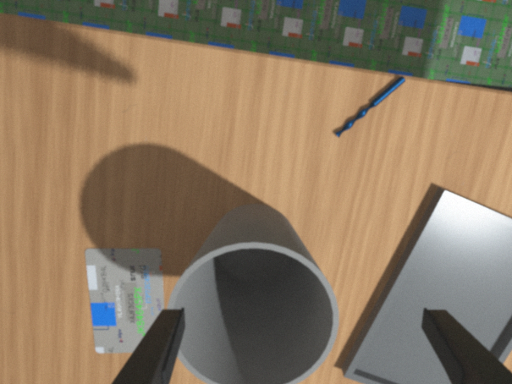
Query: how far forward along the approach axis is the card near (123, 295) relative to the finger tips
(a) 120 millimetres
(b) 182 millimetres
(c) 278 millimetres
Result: (b)
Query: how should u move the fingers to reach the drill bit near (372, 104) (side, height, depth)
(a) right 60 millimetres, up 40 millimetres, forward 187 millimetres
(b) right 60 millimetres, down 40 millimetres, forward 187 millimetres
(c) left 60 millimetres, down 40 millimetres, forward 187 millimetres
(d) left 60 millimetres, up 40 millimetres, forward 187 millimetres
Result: (a)
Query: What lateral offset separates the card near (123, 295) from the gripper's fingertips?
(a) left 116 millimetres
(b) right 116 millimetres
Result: (a)
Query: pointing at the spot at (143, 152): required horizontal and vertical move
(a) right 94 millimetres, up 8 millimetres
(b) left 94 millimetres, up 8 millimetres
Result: (b)
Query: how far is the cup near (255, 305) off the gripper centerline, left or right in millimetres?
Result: Left 19 millimetres
